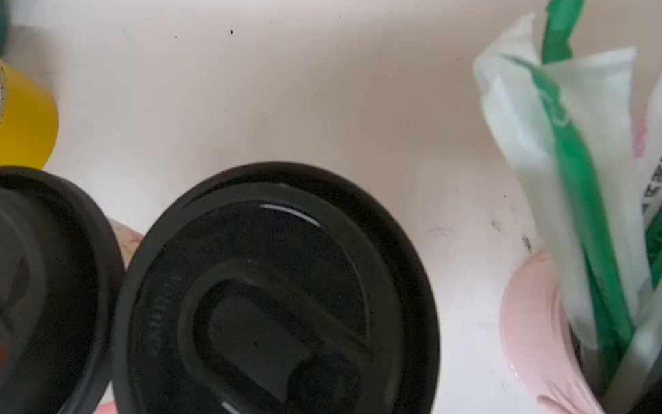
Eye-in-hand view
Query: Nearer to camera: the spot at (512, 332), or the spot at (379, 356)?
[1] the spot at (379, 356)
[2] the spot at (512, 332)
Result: 1
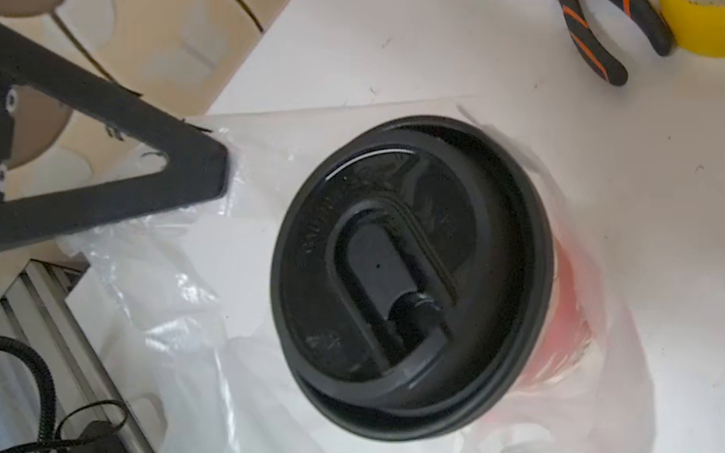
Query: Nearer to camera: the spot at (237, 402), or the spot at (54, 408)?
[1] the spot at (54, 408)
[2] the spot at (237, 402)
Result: 2
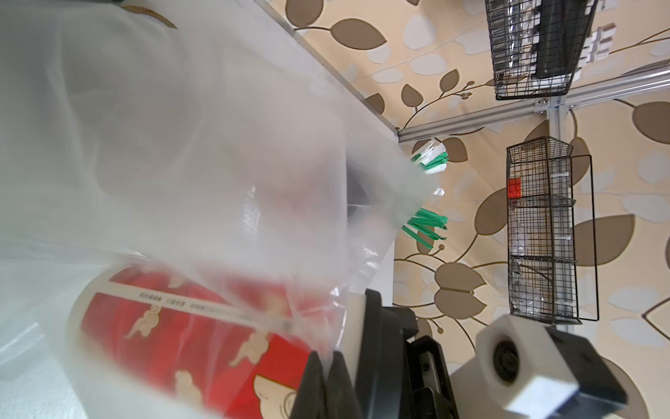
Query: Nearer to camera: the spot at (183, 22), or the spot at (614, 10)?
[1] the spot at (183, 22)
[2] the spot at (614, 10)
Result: 1
